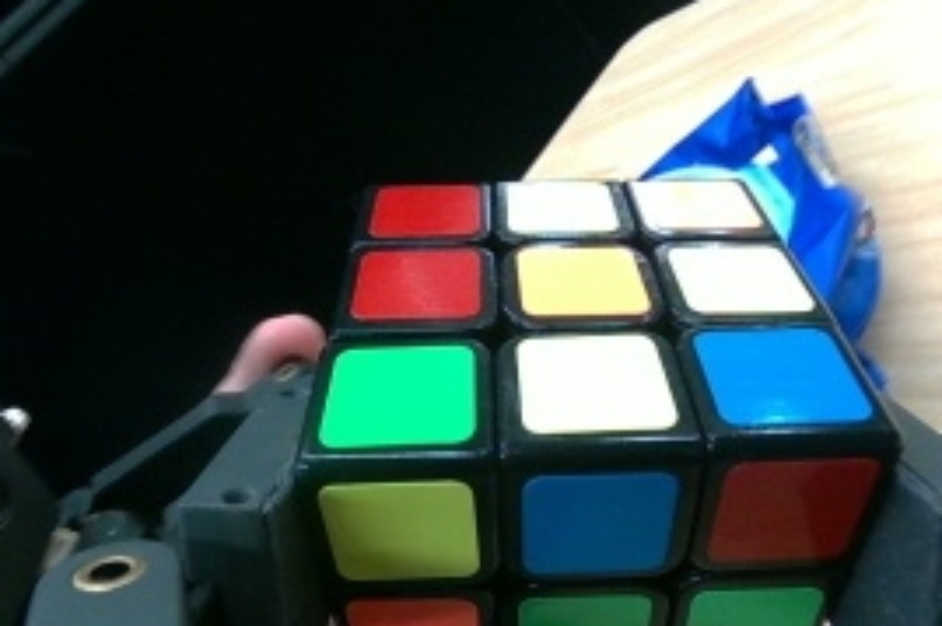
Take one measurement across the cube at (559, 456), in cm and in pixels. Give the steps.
Physical span: about 5.6 cm
Edge pixels: (299, 456), (894, 456)
Span in the image = 894 - 299 = 595 px
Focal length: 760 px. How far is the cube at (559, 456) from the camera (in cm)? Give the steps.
Depth = focal length * physical span / span in the image = 760 * 5.6 / 595 = 7.2 cm
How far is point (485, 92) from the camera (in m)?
1.284
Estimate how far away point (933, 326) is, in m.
0.228
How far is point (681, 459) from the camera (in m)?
0.071
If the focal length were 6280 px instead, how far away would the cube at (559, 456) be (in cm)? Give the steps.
Depth = focal length * physical span / span in the image = 6280 * 5.6 / 595 = 59.1 cm
